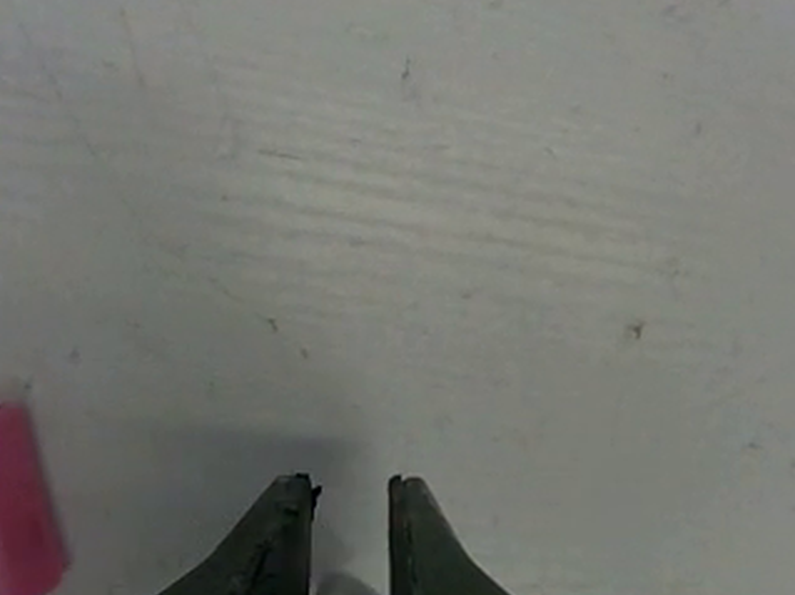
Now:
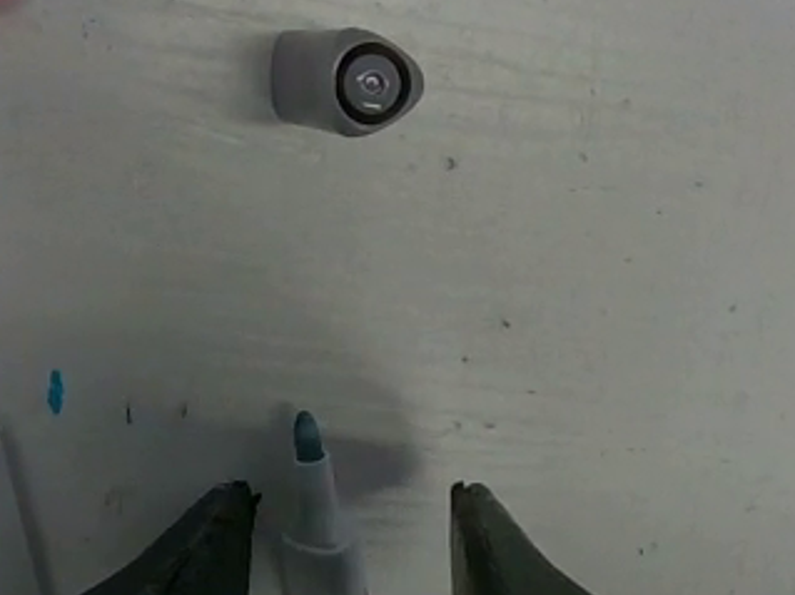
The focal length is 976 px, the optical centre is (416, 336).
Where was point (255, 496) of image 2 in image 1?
on the gripper
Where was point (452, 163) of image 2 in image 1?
out of view
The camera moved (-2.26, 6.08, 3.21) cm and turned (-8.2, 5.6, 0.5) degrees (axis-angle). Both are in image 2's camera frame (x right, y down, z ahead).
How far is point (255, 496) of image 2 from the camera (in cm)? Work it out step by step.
Same point in image 1: it moves with the camera, so can't triangulate
Depth ≈ 15.2 cm
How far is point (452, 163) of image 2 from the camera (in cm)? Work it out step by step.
Same point in image 1: out of view, so can't triangulate
Depth ≈ 14.9 cm
